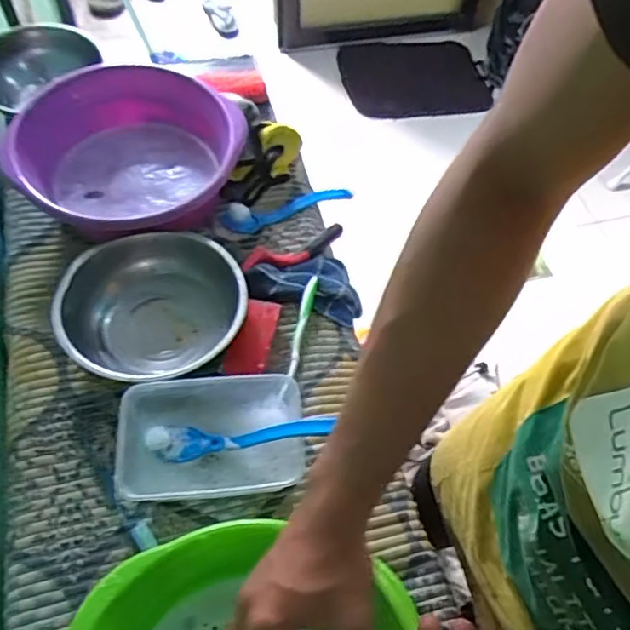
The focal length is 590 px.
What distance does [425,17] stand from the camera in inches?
94.12

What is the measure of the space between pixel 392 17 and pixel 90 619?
2.425 m

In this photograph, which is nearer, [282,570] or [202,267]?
[282,570]

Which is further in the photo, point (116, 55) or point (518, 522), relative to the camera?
point (116, 55)

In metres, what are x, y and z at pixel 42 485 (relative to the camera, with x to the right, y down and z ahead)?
(-0.276, 0.174, 0.612)

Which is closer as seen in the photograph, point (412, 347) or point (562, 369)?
point (412, 347)

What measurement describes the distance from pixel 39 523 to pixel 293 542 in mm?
330

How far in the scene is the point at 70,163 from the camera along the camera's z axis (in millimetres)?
809

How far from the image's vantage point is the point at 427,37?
2.384 m

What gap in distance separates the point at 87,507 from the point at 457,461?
0.395 meters

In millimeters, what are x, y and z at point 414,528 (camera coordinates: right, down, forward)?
(105, 225, 610)

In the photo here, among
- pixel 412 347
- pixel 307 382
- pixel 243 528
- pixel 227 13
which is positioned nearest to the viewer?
pixel 412 347

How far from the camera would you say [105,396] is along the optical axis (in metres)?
0.671

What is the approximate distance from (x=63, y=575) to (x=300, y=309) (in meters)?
0.369

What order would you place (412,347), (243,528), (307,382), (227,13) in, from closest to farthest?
(412,347) → (243,528) → (307,382) → (227,13)

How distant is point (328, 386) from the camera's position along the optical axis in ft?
2.259

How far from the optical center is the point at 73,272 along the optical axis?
68.9 cm

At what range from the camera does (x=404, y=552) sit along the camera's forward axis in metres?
0.590

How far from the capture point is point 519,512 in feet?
1.542

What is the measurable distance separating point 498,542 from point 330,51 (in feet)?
7.040

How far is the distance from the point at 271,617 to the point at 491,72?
2.277 m

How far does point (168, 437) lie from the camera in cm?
59.6

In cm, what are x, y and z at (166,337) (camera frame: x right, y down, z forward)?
(-17.5, 2.7, 71.1)
